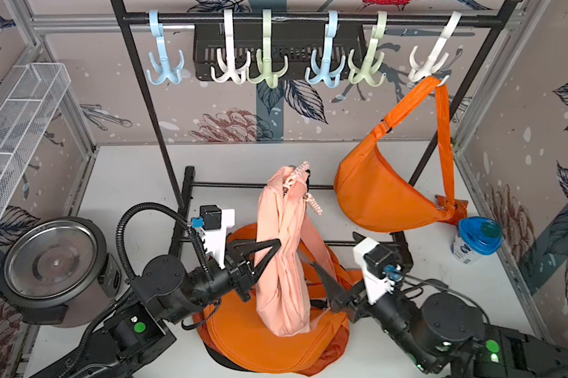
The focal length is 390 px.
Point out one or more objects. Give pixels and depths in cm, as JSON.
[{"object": "white wire mesh basket", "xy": [9, 133], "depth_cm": 82.6}]
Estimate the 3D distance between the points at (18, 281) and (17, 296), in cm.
3.0
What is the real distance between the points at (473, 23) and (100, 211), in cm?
96.7
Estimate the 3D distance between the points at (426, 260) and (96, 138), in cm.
104.5
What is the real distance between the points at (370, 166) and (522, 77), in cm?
51.6
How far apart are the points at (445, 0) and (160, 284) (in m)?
0.924
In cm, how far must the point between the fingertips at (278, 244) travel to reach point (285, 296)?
8.3
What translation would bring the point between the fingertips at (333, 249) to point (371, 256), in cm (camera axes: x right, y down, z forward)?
2.2, -1.6, -12.9
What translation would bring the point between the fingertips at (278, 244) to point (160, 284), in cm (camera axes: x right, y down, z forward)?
-16.3, 2.8, -13.4
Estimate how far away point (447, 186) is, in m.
0.863
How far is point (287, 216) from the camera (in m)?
0.634
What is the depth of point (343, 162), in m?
0.869
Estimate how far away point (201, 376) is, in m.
0.814
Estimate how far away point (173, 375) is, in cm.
81.3
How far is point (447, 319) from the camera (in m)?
0.443
